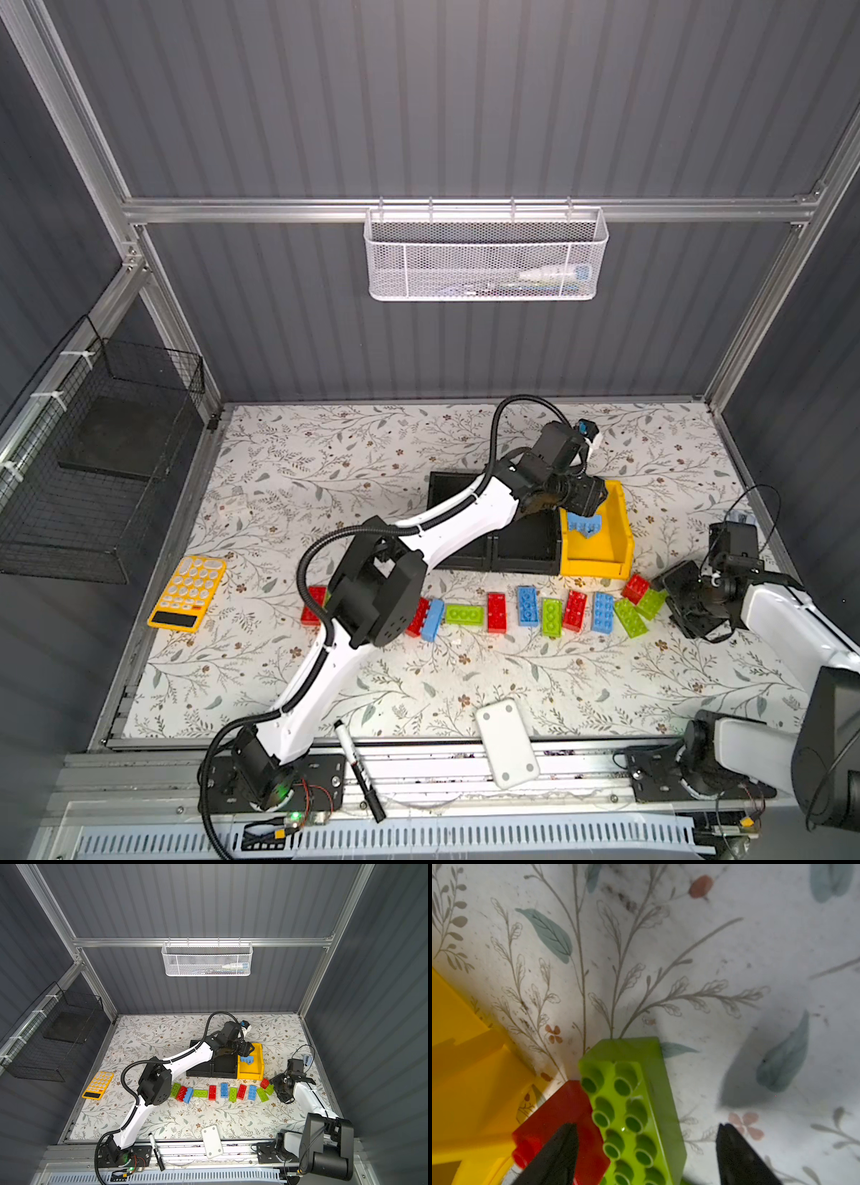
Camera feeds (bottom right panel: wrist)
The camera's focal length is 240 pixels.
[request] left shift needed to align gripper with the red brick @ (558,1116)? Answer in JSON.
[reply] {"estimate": true}
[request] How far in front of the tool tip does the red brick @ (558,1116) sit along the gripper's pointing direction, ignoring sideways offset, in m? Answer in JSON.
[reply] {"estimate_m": 0.016}
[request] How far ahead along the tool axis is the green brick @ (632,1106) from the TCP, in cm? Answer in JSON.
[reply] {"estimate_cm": 0.6}
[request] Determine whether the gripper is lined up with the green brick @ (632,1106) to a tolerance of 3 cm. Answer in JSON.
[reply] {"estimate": true}
